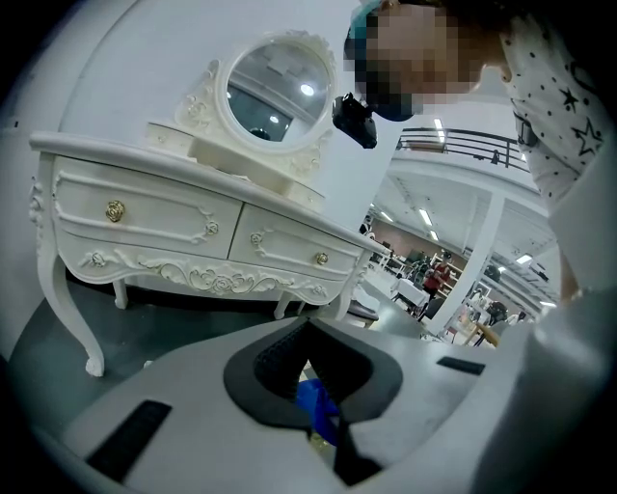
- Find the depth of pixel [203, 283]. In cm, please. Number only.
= 25.0
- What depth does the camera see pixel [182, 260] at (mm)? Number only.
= 216
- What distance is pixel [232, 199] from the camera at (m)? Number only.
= 0.225
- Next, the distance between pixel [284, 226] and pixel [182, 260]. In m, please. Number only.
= 0.206
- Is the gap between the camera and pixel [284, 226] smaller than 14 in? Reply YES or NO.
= YES
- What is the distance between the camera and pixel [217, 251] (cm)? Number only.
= 24.8
